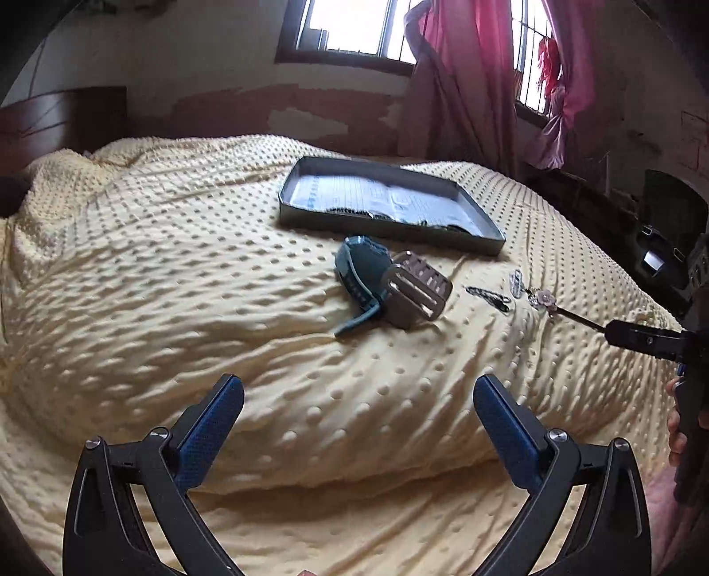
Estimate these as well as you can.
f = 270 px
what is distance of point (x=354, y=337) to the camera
I'd estimate 212 mm.
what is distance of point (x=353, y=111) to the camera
I'd estimate 1034 mm.
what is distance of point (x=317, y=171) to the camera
I'd estimate 502 mm.
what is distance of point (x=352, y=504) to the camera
I'd estimate 148 mm.
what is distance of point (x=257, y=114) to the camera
I'd estimate 996 mm.
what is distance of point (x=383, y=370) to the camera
I'd estimate 184 mm.
